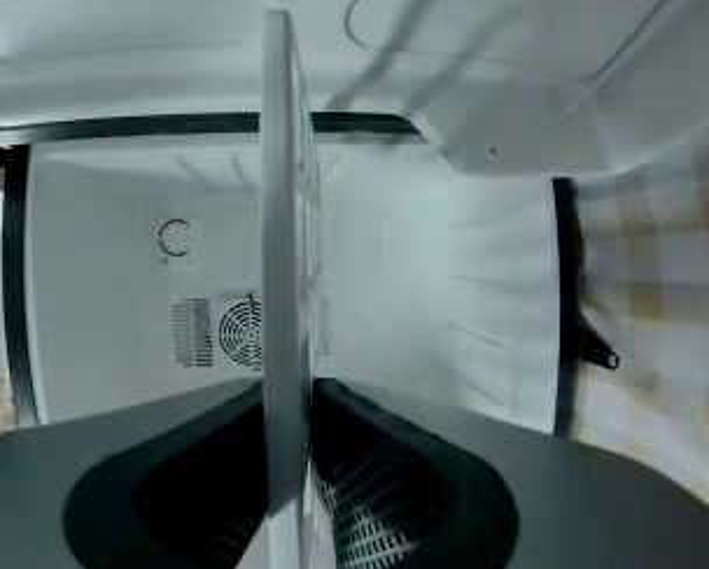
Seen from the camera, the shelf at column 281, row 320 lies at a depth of 0.093 m.
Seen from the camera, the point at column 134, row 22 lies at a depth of 0.098 m.
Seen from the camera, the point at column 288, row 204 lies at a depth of 0.091 m.
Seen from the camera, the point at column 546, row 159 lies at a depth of 0.180 m.
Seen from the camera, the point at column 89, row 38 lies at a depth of 0.099 m.
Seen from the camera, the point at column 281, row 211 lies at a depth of 0.091 m.
